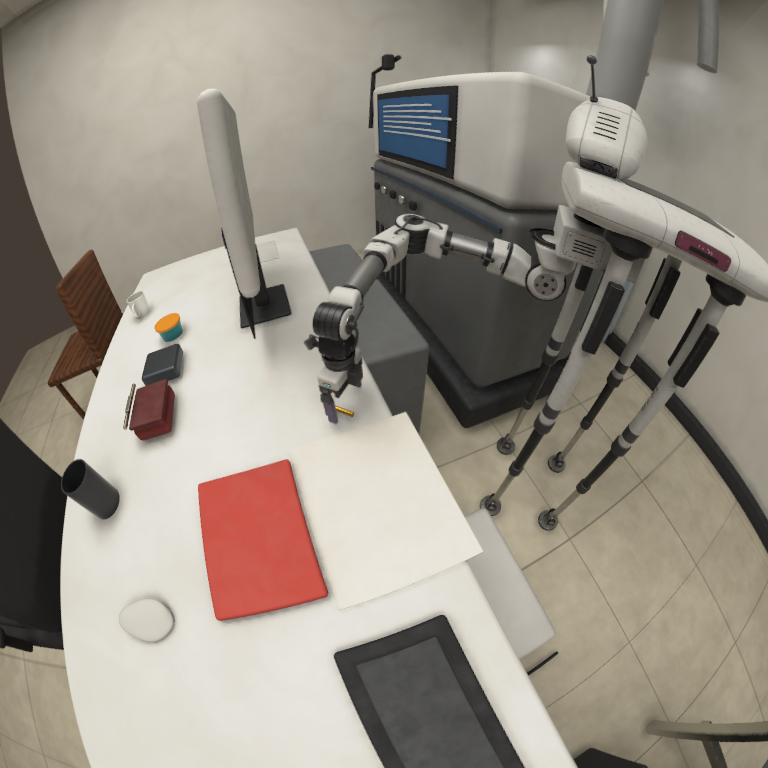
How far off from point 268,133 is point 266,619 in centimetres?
290.5

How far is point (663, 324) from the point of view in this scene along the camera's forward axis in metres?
1.59

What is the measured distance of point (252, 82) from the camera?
1580mm

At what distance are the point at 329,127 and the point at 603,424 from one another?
2931mm

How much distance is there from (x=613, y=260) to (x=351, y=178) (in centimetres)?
262.8

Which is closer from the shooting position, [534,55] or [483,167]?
[483,167]

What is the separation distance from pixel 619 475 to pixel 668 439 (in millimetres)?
562

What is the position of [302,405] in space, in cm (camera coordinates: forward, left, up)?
(78.0, 19.8, -5.2)

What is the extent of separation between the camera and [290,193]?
2.38 metres

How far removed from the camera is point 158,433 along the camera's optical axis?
0.69 metres

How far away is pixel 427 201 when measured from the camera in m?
1.38

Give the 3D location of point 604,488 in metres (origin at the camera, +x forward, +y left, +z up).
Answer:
(1.324, -1.102, -0.522)

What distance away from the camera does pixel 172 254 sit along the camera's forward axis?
2301 millimetres

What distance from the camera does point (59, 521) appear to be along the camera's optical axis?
0.55 metres

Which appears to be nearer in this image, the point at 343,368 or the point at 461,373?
the point at 343,368

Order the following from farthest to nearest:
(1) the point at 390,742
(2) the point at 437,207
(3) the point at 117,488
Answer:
(2) the point at 437,207 > (3) the point at 117,488 > (1) the point at 390,742

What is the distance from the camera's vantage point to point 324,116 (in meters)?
2.00

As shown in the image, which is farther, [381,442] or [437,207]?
[437,207]

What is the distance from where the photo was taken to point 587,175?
0.44 m

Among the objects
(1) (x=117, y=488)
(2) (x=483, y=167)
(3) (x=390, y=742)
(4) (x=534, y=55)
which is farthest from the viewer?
(4) (x=534, y=55)

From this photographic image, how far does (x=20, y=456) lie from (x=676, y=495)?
2740 mm

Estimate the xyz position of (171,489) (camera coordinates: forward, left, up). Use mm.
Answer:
(611, 484, -240)

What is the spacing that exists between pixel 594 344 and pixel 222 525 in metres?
0.85
